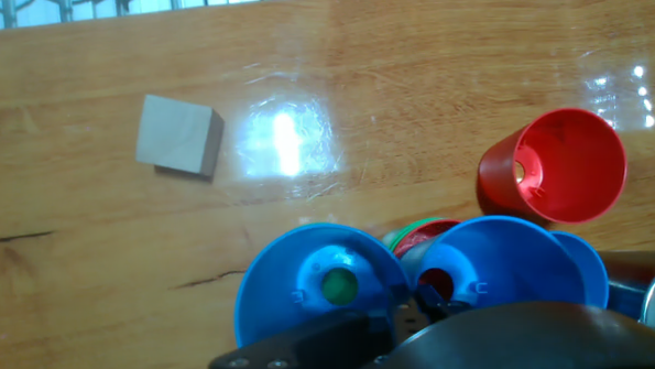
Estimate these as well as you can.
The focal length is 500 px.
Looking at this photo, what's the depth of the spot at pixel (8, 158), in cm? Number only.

39.6

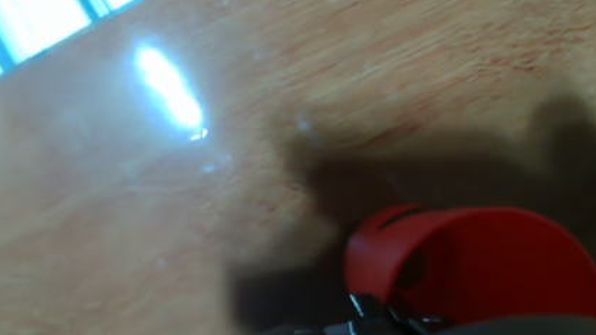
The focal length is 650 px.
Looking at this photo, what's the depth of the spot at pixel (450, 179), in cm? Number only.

30.8

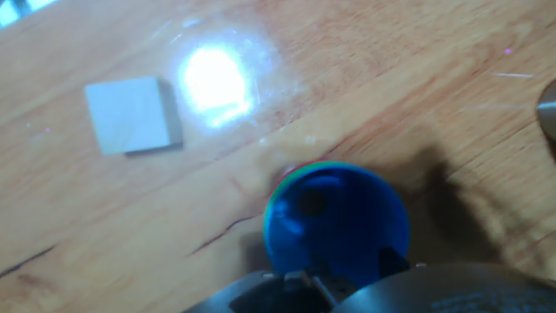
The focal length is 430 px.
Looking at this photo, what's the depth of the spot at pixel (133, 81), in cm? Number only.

28.8

